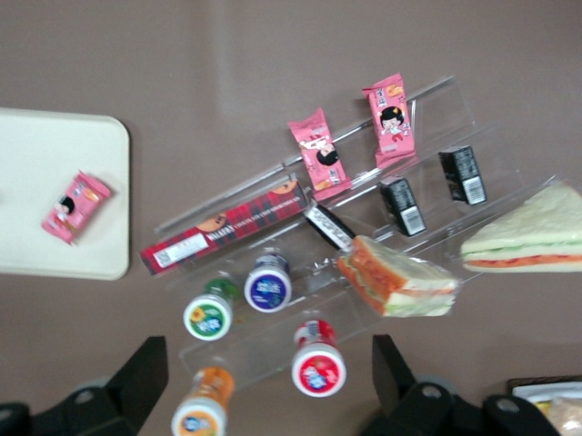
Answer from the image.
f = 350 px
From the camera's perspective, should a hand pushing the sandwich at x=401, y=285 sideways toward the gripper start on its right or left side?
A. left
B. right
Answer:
B
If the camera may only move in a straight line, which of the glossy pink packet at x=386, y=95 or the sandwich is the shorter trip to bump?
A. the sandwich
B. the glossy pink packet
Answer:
A
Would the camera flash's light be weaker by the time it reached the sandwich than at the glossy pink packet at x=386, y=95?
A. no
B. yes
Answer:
A
